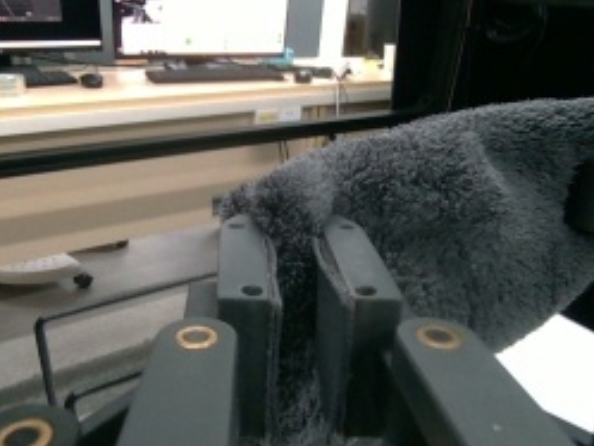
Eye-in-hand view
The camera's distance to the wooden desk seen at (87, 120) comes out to 3.9 ft.
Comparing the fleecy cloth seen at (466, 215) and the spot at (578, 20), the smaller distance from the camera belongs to the fleecy cloth seen at (466, 215).
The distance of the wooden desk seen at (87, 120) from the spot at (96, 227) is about 1.0 ft.
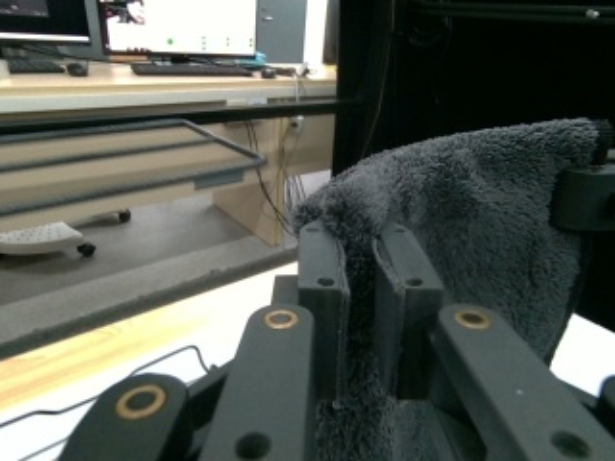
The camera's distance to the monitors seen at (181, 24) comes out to 5.2 ft.
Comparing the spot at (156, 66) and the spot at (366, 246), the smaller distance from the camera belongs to the spot at (366, 246).
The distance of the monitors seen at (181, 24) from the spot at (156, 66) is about 0.7 ft.
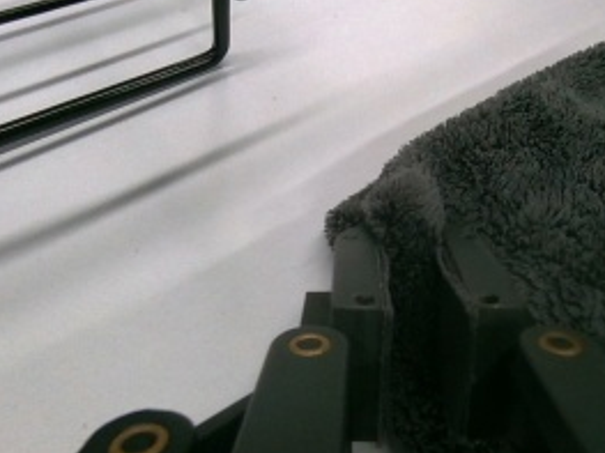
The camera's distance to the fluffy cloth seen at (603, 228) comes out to 0.3 ft.
